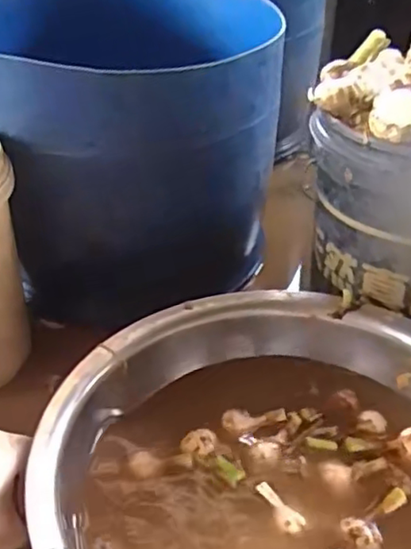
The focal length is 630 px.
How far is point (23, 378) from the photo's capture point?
108.3cm

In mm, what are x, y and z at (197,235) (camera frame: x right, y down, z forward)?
(-15, -71, 1165)

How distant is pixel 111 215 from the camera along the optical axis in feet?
3.550

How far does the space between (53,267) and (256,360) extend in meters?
0.420

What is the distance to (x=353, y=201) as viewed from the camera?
891 mm

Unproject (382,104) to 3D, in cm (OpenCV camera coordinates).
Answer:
(22.1, -21.3, 81.5)

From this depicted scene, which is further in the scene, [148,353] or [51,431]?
[148,353]

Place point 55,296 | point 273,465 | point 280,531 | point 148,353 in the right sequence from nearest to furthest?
point 280,531, point 273,465, point 148,353, point 55,296

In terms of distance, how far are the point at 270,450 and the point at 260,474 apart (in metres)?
0.039

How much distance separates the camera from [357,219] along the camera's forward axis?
2.977 feet

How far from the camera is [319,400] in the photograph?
0.879 meters

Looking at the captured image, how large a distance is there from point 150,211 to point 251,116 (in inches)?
9.15

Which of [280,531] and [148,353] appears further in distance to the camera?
[148,353]

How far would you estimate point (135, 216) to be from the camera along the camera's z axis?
43.11 inches

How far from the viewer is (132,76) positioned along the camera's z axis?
917mm

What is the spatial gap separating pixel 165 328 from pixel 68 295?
1.112 ft

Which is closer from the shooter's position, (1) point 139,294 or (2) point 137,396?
(2) point 137,396

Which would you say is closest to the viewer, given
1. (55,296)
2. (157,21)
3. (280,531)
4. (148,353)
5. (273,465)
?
(280,531)

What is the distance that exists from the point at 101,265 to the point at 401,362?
55.2cm

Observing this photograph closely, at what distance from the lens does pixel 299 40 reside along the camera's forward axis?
1.645 metres

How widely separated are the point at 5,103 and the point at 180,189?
1.039 ft

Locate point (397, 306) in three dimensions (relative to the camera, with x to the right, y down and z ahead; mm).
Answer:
(270, 46, 914)

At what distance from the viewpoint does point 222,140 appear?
1.030 meters
